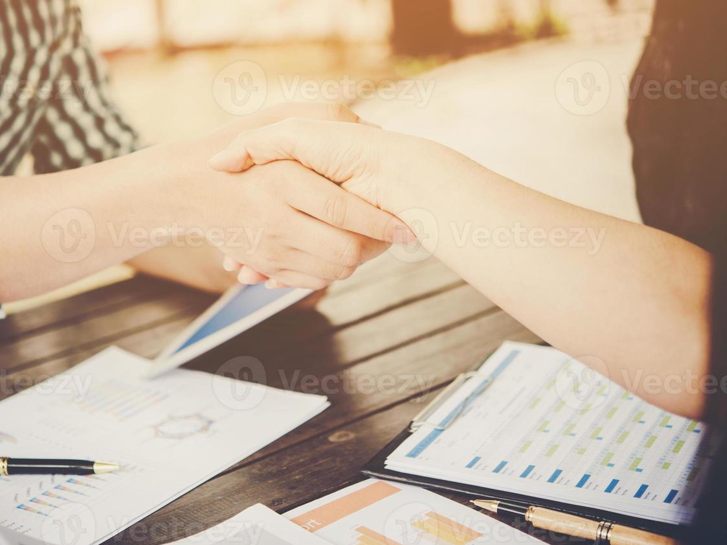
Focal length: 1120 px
distance from the gold pen located at (589, 528) to the clipboard located at (495, 494) is roughly 73 mm
In this image, the depth of the clipboard located at (495, 494) is roughly 796 mm.
The gold pen located at (589, 528) has a depth from the camera of 747 mm.
Seen from the camera, the spot at (513, 225) lies at a depth of 850 mm.
In the real scene, the spot at (513, 225) and the spot at (669, 254) are separated by 113 mm, point to point.
The spot at (669, 254) has a depth from the camera of 819 mm.
Measured from the camera, the spot at (710, 367) is 797 mm away.
The spot at (710, 367) and the spot at (542, 321) sit about 122 mm from each other.
